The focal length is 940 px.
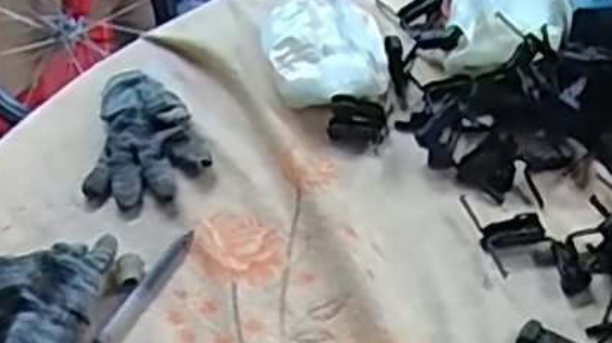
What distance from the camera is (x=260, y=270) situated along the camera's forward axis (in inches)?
28.07

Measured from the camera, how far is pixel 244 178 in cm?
78.5

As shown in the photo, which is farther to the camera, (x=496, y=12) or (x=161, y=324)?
(x=496, y=12)

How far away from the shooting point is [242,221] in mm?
749

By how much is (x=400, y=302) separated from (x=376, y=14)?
0.38 meters

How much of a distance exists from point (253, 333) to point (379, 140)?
0.23 metres

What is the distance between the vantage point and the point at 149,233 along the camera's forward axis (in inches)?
29.30

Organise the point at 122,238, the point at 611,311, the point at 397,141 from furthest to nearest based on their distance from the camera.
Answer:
the point at 397,141 > the point at 122,238 > the point at 611,311

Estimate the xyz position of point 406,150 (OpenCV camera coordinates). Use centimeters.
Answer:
(8.5, -1.8, 79.5)

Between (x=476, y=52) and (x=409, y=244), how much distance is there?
0.715 feet

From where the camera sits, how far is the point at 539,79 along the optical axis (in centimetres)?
79.3

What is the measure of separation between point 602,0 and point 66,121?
0.51m

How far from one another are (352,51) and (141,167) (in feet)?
0.71

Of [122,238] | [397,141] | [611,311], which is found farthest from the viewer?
[397,141]

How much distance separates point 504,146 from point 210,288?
0.27 meters

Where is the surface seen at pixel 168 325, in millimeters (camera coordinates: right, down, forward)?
(-100, 112, 681)

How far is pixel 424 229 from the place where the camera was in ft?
2.40

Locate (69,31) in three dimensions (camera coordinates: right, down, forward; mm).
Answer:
(-561, -331, 2236)

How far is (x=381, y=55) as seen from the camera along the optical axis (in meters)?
0.87

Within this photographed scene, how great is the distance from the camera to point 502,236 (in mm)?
706

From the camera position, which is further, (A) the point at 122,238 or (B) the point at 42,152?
(B) the point at 42,152

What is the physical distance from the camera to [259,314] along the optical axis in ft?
2.24
